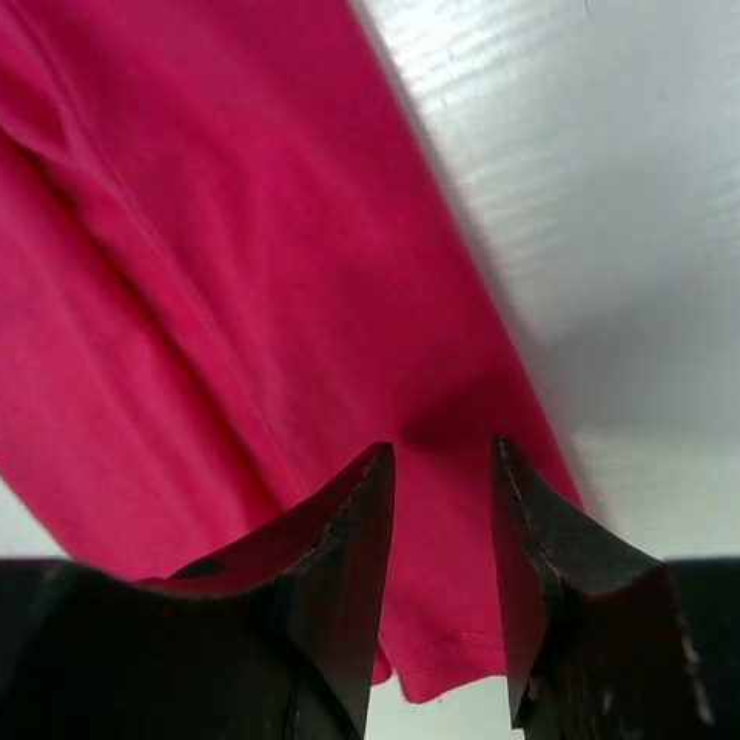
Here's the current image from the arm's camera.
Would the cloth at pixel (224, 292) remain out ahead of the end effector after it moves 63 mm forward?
no
